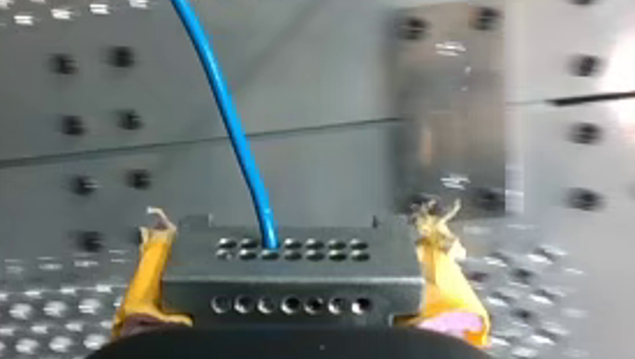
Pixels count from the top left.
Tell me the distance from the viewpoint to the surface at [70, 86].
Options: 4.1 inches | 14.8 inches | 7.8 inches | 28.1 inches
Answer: 14.8 inches
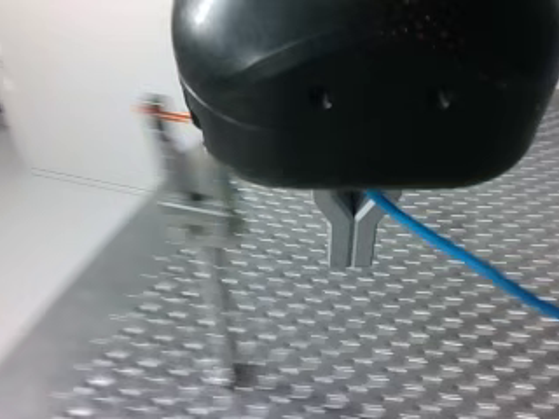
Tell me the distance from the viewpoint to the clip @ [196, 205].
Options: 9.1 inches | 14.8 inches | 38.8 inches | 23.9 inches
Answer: 9.1 inches
